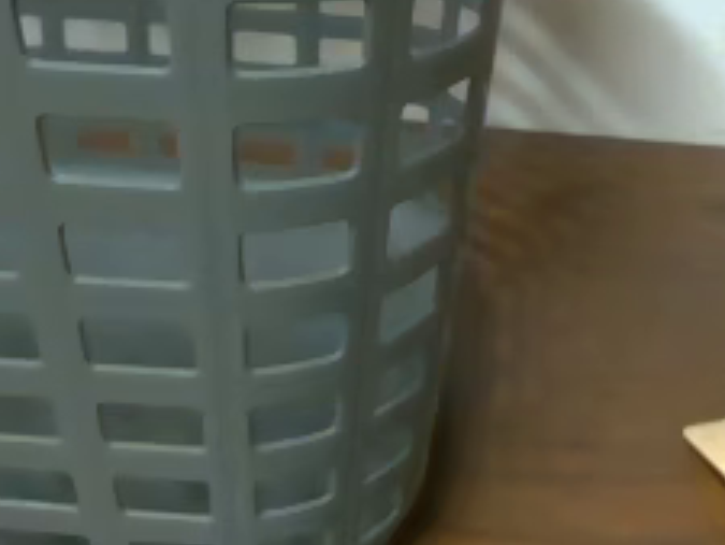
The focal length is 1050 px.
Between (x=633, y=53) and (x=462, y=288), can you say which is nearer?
(x=462, y=288)

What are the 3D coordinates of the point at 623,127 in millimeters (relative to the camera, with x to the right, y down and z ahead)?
(157, -87, 615)

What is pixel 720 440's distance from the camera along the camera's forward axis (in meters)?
0.36

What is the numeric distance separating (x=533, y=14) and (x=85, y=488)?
1.374 feet

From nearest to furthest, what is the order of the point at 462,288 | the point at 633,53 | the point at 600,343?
1. the point at 600,343
2. the point at 462,288
3. the point at 633,53

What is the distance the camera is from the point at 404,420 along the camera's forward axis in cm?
26.6

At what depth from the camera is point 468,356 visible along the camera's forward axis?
0.42 meters

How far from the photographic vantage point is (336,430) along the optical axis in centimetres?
24.7

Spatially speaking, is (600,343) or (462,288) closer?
(600,343)

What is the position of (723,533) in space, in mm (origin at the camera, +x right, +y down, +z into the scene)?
(119, 86, 335)

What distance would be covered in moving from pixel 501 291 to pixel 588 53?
0.659ft

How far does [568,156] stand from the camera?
0.59 m

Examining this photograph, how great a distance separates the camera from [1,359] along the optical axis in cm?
24.1

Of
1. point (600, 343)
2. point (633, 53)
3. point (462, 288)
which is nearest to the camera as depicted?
point (600, 343)

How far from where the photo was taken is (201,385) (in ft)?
0.76

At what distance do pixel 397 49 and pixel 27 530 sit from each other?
6.29 inches

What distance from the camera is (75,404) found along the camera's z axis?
243 mm

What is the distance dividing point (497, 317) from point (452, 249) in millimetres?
204

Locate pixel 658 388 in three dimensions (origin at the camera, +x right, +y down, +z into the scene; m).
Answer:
(0.117, 0.046, 0.402)

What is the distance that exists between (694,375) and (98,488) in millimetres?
247

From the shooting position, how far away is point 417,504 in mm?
349

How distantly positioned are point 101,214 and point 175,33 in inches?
1.73
